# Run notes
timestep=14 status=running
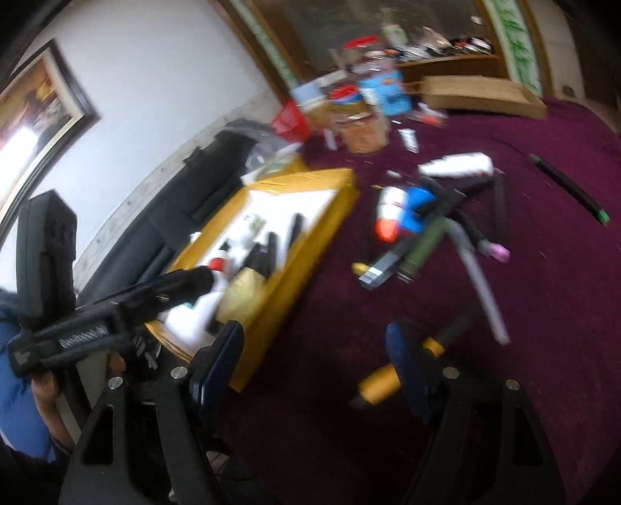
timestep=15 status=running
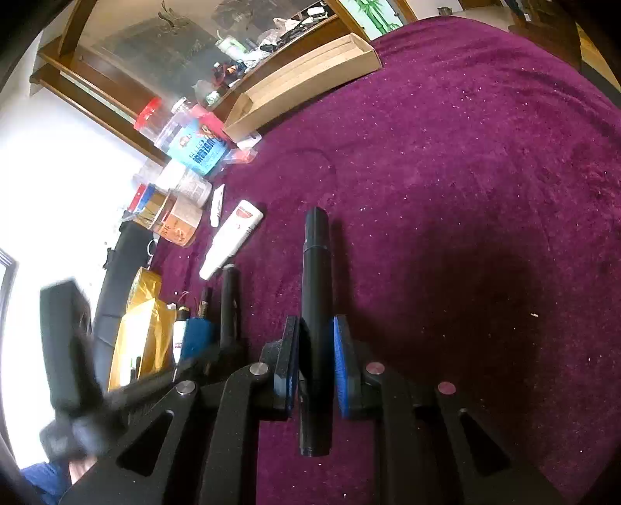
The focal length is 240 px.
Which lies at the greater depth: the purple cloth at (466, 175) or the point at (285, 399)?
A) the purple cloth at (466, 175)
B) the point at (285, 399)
A

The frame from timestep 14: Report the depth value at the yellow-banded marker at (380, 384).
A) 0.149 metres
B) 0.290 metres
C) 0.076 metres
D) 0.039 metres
A

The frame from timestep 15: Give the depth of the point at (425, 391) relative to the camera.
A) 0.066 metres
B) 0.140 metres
A

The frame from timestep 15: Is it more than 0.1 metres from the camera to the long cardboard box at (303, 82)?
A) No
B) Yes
B

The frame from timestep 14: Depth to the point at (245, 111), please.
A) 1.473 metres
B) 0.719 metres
A

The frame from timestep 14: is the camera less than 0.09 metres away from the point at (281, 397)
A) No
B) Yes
A

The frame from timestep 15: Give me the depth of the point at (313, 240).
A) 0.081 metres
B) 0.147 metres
B

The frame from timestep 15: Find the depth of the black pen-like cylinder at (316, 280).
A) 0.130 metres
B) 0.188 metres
A

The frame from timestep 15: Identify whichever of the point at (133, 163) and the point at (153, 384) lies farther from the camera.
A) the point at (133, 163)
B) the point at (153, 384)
A

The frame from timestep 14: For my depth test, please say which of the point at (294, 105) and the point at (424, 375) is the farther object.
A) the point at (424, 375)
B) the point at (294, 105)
B

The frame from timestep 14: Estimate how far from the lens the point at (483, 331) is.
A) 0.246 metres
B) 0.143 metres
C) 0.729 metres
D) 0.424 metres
B

